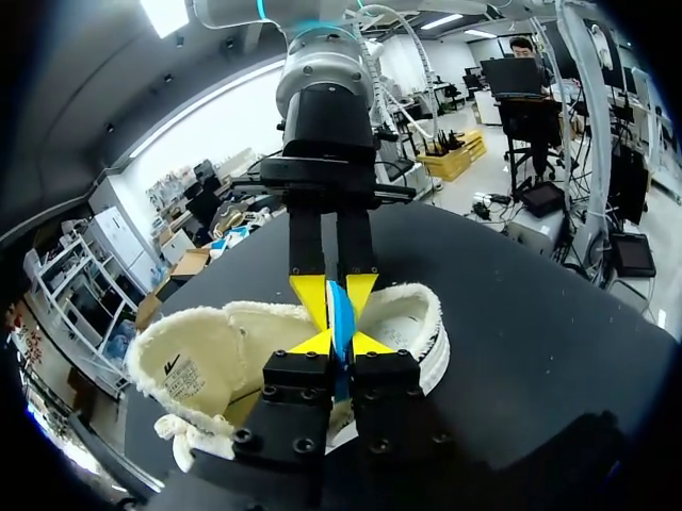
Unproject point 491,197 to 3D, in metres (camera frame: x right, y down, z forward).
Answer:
(1.136, -0.400, 1.421)

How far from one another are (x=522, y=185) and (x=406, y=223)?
1.74m

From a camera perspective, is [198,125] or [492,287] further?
[198,125]

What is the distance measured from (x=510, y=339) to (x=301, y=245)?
6.52 inches

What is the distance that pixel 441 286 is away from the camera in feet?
0.63

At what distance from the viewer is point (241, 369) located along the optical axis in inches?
4.87

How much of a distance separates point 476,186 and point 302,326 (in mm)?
2012

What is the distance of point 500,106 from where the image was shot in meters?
1.01

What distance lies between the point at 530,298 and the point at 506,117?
1635 mm

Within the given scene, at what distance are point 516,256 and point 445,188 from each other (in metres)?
1.89

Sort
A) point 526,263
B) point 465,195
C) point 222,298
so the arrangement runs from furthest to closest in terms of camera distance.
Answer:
1. point 465,195
2. point 222,298
3. point 526,263

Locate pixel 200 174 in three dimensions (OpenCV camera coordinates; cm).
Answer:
(-264.9, -141.2, 342.2)

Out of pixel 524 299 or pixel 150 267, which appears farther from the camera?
pixel 150 267

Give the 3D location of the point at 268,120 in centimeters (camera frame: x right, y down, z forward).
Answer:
(-143.2, -246.0, 361.9)

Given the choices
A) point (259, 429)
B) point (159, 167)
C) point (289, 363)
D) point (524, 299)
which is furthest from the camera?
point (159, 167)

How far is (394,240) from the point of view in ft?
0.91

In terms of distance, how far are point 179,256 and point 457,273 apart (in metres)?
3.97

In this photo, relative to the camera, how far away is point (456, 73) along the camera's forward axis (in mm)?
4145

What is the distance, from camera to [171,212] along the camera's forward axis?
140.43 inches

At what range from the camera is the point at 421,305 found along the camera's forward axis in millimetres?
140

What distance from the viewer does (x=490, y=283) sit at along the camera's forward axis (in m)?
0.17

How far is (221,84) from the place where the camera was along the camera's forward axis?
2919mm

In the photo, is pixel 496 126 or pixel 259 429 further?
pixel 496 126
